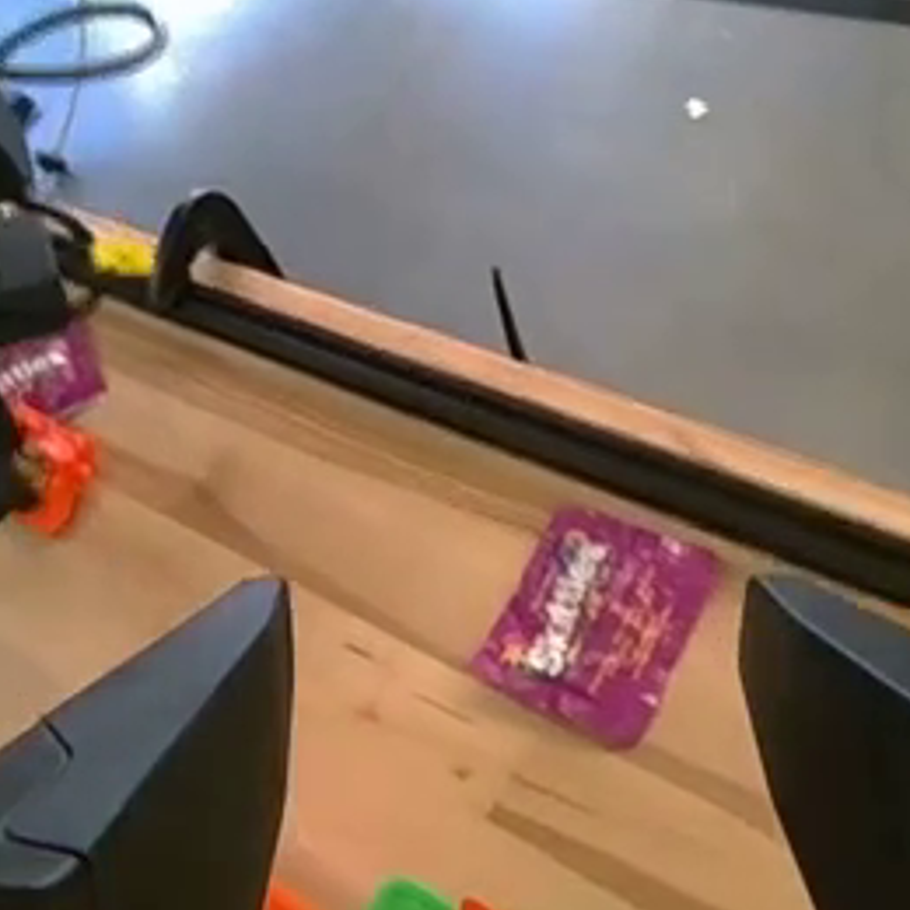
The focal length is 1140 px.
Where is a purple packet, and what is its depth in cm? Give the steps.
Location: (586, 642)
Edge pixels: (550, 716), (639, 530)
Span in the image = sqrt((639 - 550)^2 + (716 - 530)^2) = 206 px
Real span: about 8.3 cm
Distance = focal length * real span / span in the image = 1140 * 8.3 / 206 = 45.9 cm
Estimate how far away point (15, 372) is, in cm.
62.1
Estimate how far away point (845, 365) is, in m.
1.494
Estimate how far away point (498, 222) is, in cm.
182.8
